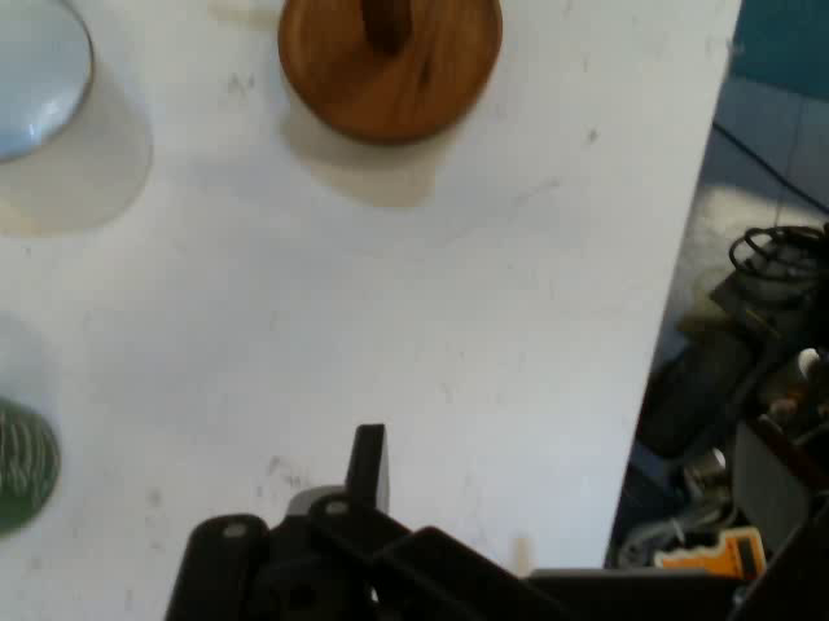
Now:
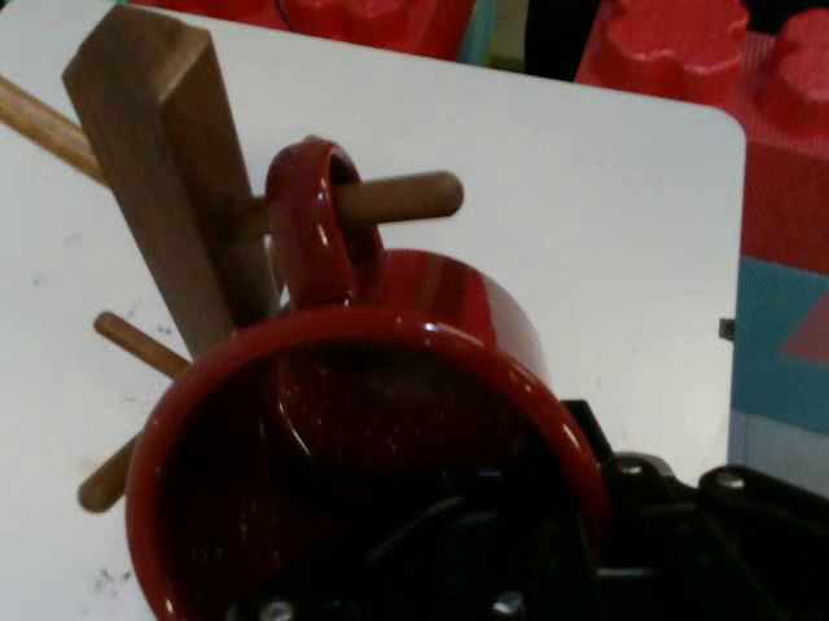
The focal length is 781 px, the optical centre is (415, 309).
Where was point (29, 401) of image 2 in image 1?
out of view
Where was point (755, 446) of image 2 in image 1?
[807, 128]
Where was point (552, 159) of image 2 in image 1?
out of view
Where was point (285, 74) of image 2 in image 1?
out of view
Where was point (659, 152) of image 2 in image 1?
out of view
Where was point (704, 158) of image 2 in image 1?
out of view
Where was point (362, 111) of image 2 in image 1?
out of view
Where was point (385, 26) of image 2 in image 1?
out of view
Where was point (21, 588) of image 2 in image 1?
[176, 90]
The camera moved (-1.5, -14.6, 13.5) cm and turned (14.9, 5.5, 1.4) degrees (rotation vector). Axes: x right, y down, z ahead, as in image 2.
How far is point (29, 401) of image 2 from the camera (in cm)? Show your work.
In image 1: out of view, so can't triangulate
Depth: about 46.0 cm
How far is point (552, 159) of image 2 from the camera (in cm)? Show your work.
In image 1: out of view, so can't triangulate
Depth: about 56.3 cm
